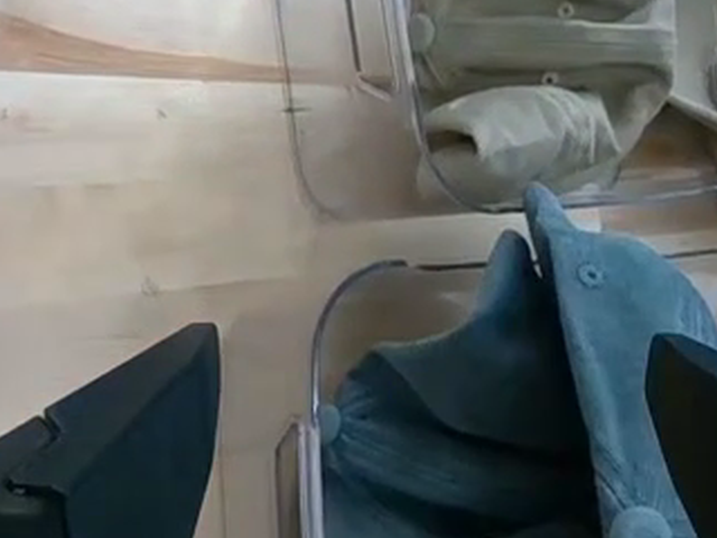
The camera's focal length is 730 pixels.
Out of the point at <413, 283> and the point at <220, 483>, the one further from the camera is the point at <413, 283>.
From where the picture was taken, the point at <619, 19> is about 0.32 m away.
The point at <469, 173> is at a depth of 0.28 m.
